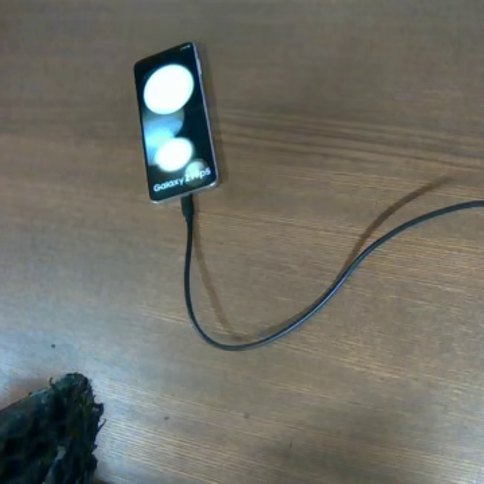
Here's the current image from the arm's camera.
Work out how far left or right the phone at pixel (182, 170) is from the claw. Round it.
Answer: 12 cm to the left
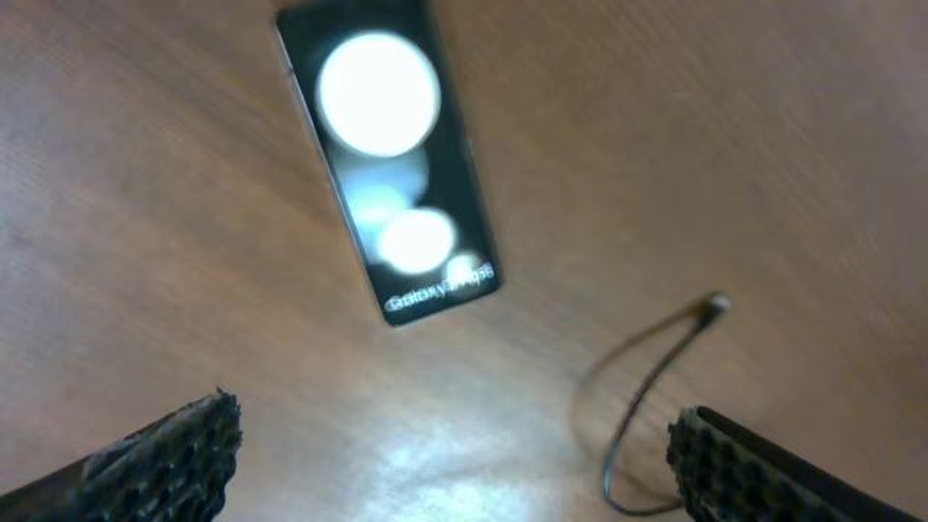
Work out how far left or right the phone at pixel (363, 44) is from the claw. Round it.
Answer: 5 cm to the left
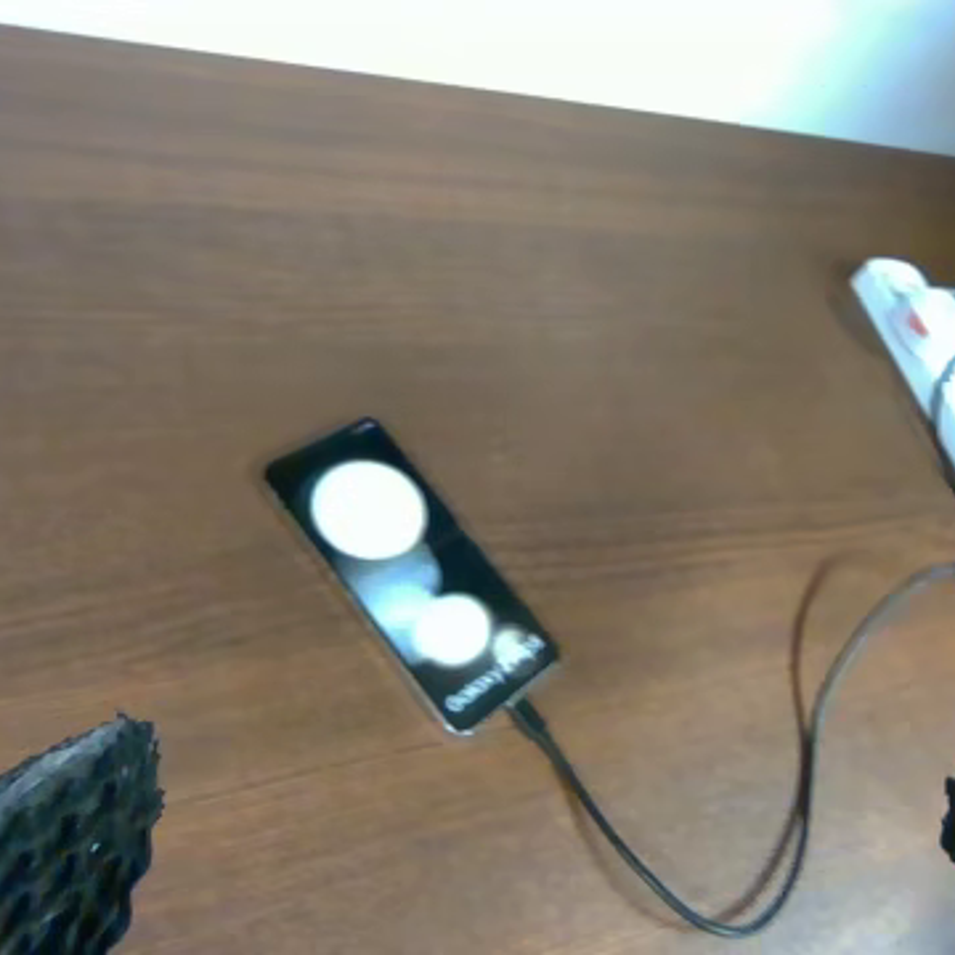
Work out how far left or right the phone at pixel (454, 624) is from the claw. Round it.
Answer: 6 cm to the left
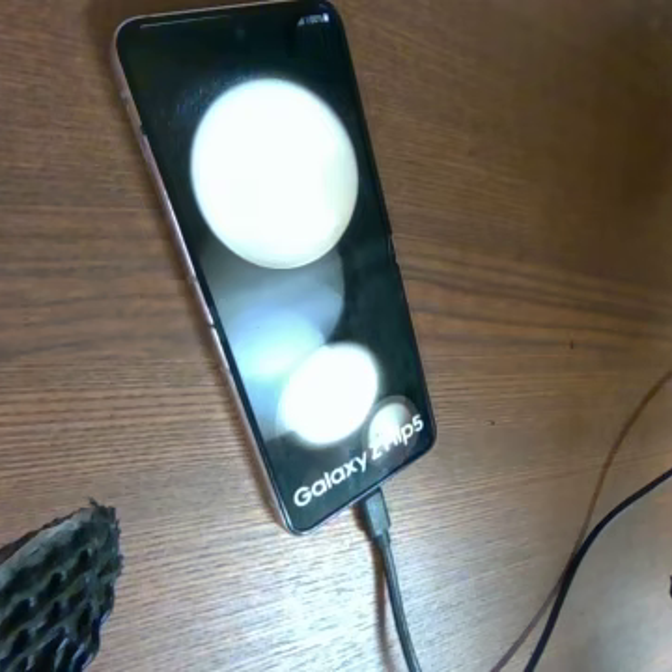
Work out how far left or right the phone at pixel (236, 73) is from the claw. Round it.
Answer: 5 cm to the left
